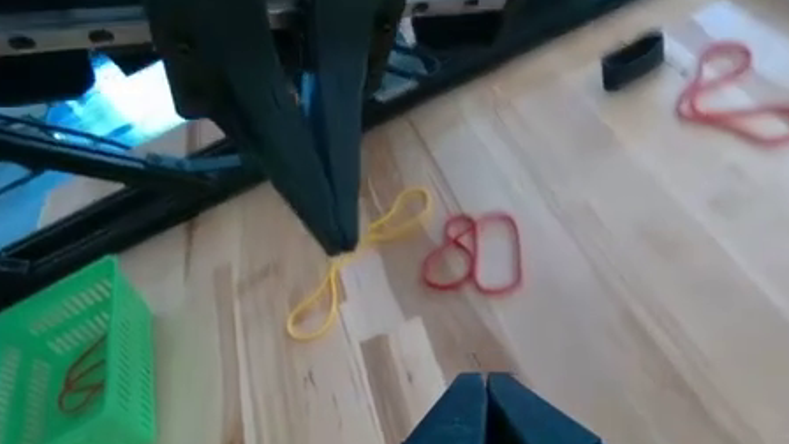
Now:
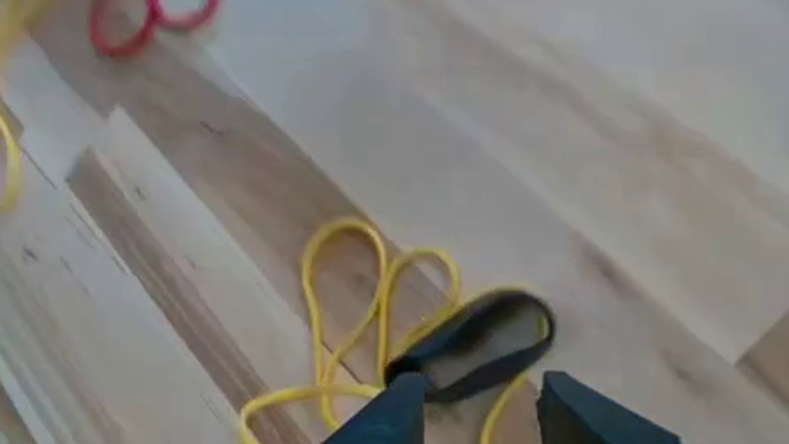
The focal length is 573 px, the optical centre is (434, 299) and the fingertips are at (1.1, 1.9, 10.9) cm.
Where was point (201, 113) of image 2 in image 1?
[474, 347]
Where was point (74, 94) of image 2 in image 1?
[392, 296]
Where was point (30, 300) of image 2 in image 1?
[296, 409]
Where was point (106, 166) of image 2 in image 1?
[393, 349]
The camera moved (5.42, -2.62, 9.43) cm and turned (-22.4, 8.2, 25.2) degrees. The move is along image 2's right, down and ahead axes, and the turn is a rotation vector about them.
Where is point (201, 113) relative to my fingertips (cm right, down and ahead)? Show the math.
Same point in image 1: (474, 347)
Lens distortion: small
With the camera's turn undone = (474, 347) rotated by (22.4, -8.2, -25.2) degrees = (360, 120)
Shift in x = 360 - 201 = 159 px
Pixels from centre = 360 - 434 = -74 px
Depth = (focal length * move right - pixels from centre * move ahead) / shift = (573 * 5.42 - (-74) * 9.43) / 159 = (3105.66 - (-697.82)) / 159 = 3803.48 / 159 = 23.9 cm
Right of the camera = (x - centre x) * depth / focal length = (201 - 434) * 23.9 / 573 = -9.7 cm
Down from the camera = (y - centre y) * depth / focal length = (113 - 299) * 23.9 / 573 = -7.8 cm
From the fingertips = (right, down, depth) - fingertips = (-9.7, -7.8, 23.9) - (1.1, 1.9, 10.9) = (-10.8, -9.7, 13.0) cm
Between the fingers? no
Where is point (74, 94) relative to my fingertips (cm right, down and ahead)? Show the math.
Same point in image 1: (392, 296)
Lens distortion: small
With the camera's turn undone = (392, 296) rotated by (22.4, -8.2, -25.2) degrees = (254, 104)
Shift in x = 254 - 74 = 180 px
Pixels from centre = 254 - 434 = -180 px
Depth = (focal length * move right - pixels from centre * move ahead) / shift = (573 * 5.42 - (-180) * 9.43) / 180 = (3105.66 - (-1697.4)) / 180 = 4803.06 / 180 = 26.7 cm
Right of the camera: about -17.0 cm
Down from the camera: about -9.7 cm
From the fingertips = (right, down, depth) - fingertips = (-17.0, -9.7, 26.7) - (1.1, 1.9, 10.9) = (-18.1, -11.6, 15.8) cm
Between the fingers? no
